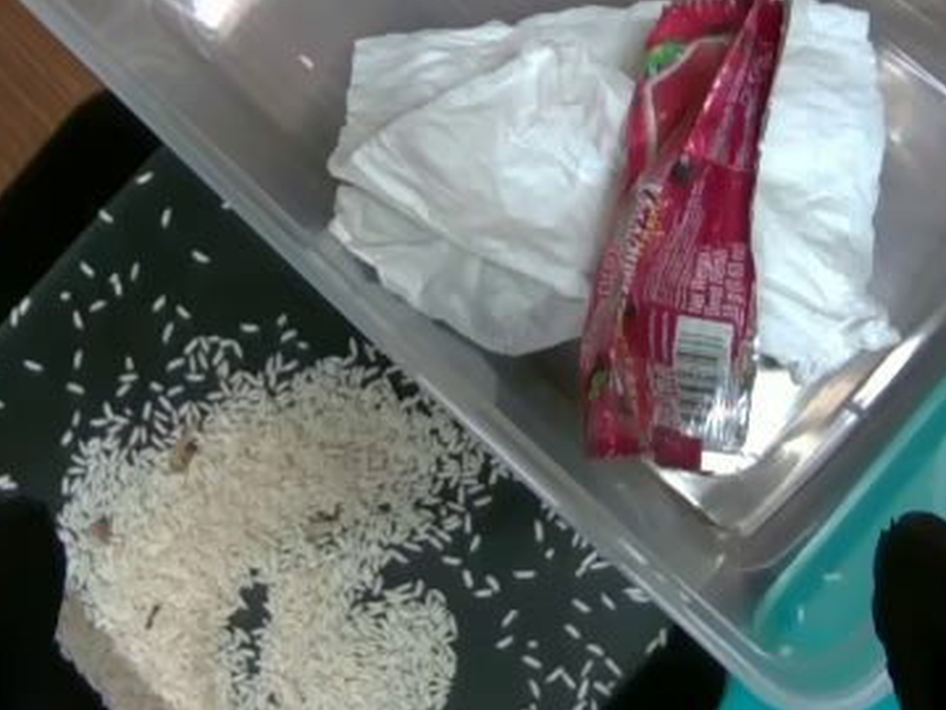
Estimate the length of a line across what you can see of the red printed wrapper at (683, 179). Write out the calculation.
Actual size ~ 13.0 cm
Endpoints: (658, 461), (699, 0)
Size in the image = sqrt((699 - 658)**2 + (461 - 0)**2) = 463 px
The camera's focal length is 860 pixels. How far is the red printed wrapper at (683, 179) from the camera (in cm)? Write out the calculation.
Depth = focal length * actual size / size in the image = 860 * 13.0 / 463 = 24.1 cm
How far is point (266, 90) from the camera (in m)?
0.306
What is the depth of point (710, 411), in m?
0.240
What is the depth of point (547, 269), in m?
0.237
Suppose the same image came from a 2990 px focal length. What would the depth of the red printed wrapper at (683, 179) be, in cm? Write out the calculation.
Depth = focal length * actual size / size in the image = 2990 * 13.0 / 463 = 84.0 cm
